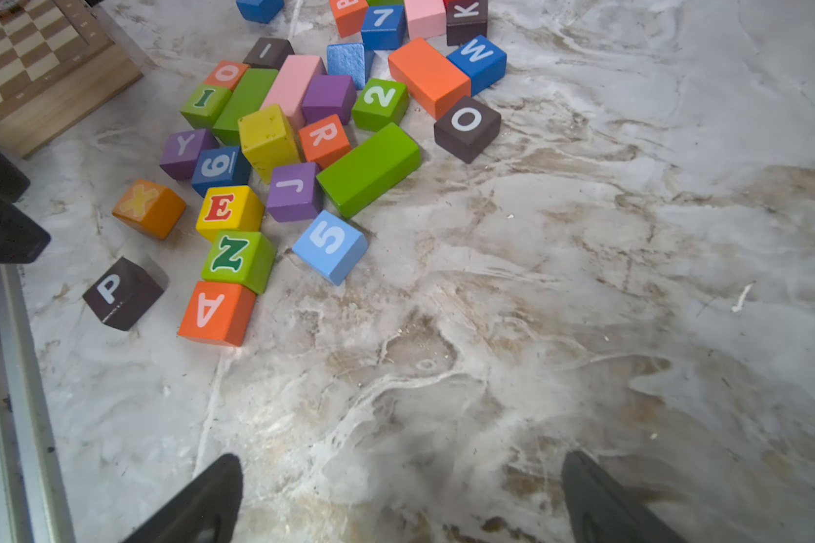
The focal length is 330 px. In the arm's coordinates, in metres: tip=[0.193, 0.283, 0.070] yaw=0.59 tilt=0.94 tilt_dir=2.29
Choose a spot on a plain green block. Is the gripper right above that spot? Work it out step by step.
Plain green block: pixel (372, 168)
Going straight down, the gripper lands at: (425, 469)
Error right in the picture ≈ -0.026 m
Error up in the picture ≈ 0.148 m
Picture right, in the arm's axes = (cos(yaw), sin(yaw)) = (cos(0.59), sin(0.59)) = (0.831, 0.556)
Picture up, in the arm's axes = (-sin(yaw), cos(yaw)) = (-0.556, 0.831)
Move = error right × picture right + error up × picture up = -0.026 × (0.831, 0.556) + 0.148 × (-0.556, 0.831) = (-0.104, 0.109) m
Goal = tip + move = (0.193, 0.283) + (-0.104, 0.109) = (0.089, 0.392) m
Length of the move = √((-0.104)² + 0.109²) = 0.151 m
Lined up (within 0.02 m)? 0.151 ≥ 0.02, so no
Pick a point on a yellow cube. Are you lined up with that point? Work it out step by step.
Yellow cube: pixel (232, 207)
Going straight down, the gripper lands at: (425, 469)
Error right in the picture ≈ -0.110 m
Error up in the picture ≈ 0.128 m
Picture right, in the arm's axes = (cos(yaw), sin(yaw)) = (cos(0.59), sin(0.59)) = (0.831, 0.556)
Picture up, in the arm's axes = (-sin(yaw), cos(yaw)) = (-0.556, 0.831)
Move = error right × picture right + error up × picture up = -0.110 × (0.831, 0.556) + 0.128 × (-0.556, 0.831) = (-0.163, 0.045) m
Goal = tip + move = (0.193, 0.283) + (-0.163, 0.045) = (0.030, 0.328) m
Length of the move = √((-0.163)² + 0.045²) = 0.169 m
Lined up (within 0.02 m)? 0.169 ≥ 0.02, so no
